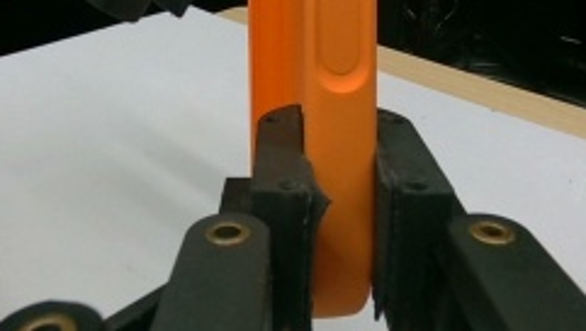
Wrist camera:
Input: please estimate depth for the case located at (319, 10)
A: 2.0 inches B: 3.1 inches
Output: B
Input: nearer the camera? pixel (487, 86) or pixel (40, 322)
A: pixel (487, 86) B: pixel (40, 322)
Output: B
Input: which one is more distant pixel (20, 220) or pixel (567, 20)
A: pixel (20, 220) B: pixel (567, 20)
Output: B
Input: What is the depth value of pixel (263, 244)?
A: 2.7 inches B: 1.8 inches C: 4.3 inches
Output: A
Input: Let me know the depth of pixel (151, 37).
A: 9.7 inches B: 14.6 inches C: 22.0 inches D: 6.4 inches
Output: C
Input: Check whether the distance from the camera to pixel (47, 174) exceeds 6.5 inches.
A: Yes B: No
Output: A
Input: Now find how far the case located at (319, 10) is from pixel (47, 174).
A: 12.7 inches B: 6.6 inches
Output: A
